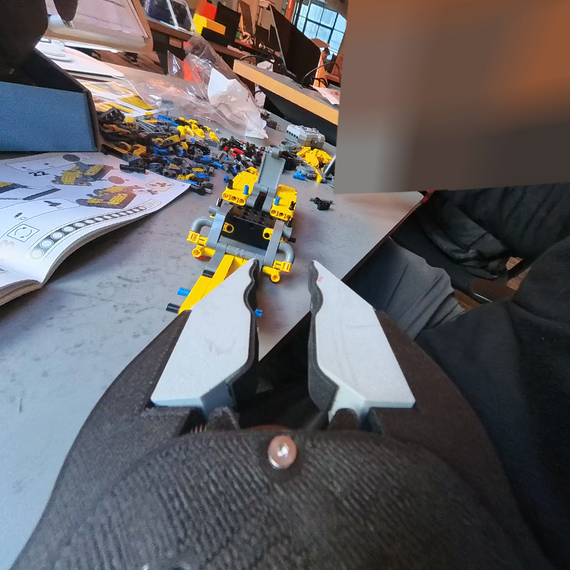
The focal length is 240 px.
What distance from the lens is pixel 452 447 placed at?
0.054 m

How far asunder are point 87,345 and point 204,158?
0.301m

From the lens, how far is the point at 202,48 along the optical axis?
455 mm

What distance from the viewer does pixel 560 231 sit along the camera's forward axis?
364 millimetres

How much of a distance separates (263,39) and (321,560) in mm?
6331

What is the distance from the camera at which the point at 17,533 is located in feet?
0.268

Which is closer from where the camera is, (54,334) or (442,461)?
(442,461)

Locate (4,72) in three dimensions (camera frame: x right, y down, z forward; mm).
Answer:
(-299, -226, 255)

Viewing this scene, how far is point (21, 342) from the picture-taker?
121mm

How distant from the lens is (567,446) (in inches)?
5.28

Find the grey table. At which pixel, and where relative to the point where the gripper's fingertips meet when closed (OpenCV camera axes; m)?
(92, 324), offset (-0.111, 0.038, -0.014)

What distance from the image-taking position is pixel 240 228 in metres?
0.221

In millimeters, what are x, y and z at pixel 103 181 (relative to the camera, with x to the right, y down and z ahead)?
(-177, -101, 233)

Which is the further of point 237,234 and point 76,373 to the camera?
point 237,234

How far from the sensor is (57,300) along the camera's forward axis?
141 millimetres

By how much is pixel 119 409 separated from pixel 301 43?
1.352m

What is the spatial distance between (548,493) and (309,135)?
624 mm

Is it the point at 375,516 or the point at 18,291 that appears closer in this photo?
the point at 375,516

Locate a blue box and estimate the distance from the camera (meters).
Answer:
(40, 117), 0.218 meters

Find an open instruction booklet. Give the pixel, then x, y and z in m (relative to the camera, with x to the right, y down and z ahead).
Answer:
(77, 210), at (-0.156, -0.056, 0.179)
